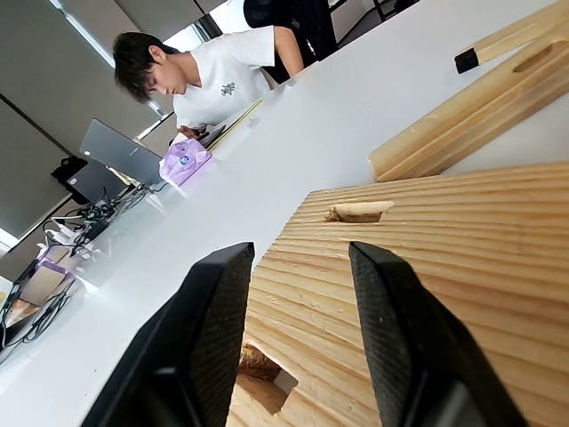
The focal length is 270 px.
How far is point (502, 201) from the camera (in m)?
0.10
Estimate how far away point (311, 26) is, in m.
1.14
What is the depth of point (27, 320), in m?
0.61
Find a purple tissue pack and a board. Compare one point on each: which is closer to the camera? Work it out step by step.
Purple tissue pack: pixel (187, 156), depth ≈ 65.5 cm
Board: pixel (483, 236), depth ≈ 9.2 cm
Depths: 9.2 < 65.5
Closer to the camera: board
